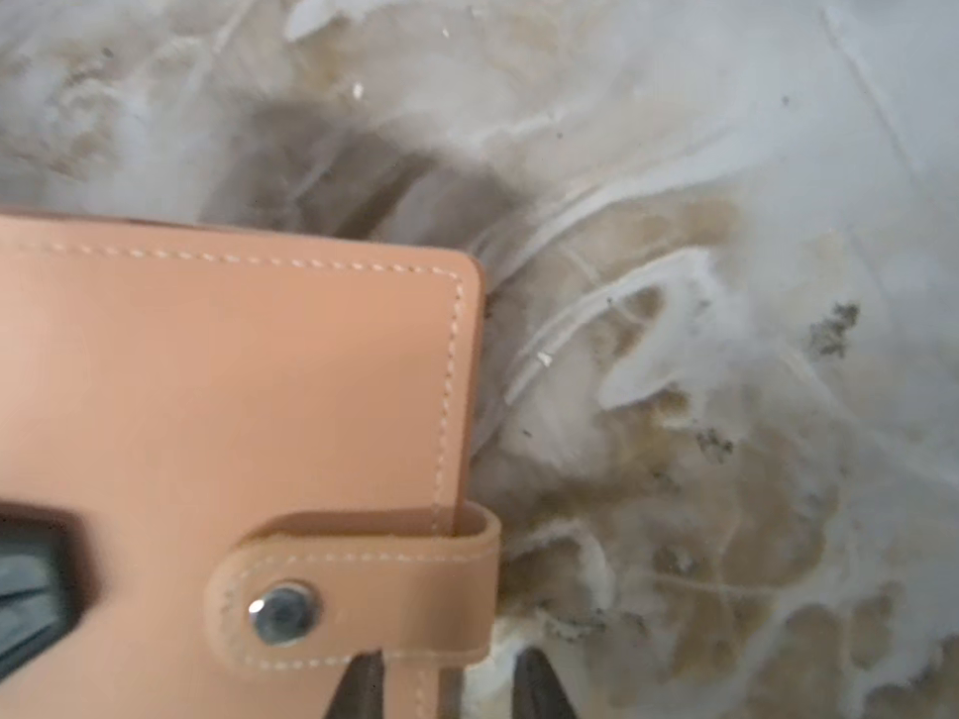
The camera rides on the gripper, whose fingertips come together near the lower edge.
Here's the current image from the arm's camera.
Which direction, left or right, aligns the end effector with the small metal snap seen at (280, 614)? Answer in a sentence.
It's left for the small metal snap seen at (280, 614).
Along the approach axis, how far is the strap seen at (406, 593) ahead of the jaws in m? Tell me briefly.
0.01m along the approach axis.
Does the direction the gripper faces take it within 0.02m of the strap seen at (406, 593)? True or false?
True
